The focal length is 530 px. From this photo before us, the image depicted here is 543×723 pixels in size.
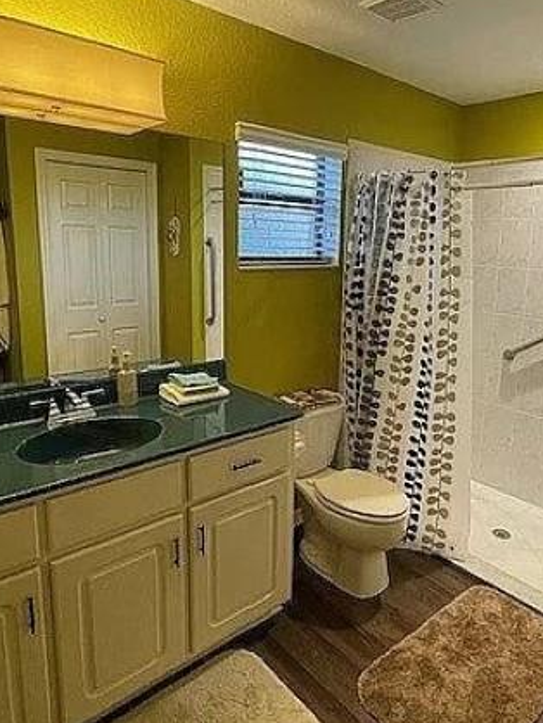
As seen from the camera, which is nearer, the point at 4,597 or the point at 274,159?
the point at 4,597

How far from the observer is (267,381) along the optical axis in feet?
8.30

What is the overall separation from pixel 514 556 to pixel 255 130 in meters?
2.29

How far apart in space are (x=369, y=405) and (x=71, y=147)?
5.59ft

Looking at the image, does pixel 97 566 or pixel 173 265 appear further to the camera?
pixel 173 265

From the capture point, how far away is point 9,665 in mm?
1451

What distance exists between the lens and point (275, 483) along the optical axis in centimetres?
192

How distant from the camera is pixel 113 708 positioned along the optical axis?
1682mm

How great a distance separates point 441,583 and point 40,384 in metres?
1.81

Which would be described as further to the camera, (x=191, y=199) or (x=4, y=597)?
(x=191, y=199)

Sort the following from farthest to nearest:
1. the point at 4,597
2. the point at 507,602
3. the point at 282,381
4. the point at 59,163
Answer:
the point at 282,381, the point at 507,602, the point at 59,163, the point at 4,597

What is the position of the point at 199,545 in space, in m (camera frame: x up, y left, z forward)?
(-0.57, 0.21, 1.75)

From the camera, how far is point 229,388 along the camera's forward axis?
2218 mm

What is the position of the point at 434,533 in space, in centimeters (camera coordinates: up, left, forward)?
(-80, -78, 249)

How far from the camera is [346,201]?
2.60 meters

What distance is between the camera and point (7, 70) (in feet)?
4.99

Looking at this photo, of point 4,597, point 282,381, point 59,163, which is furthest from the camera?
point 282,381

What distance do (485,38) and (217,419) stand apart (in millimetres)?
1826

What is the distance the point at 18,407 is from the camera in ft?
6.02

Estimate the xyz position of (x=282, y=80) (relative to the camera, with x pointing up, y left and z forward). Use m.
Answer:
(1.20, -0.06, 2.19)

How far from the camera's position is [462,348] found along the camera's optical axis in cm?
232

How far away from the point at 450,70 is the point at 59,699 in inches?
111

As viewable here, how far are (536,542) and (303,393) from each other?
1.40m
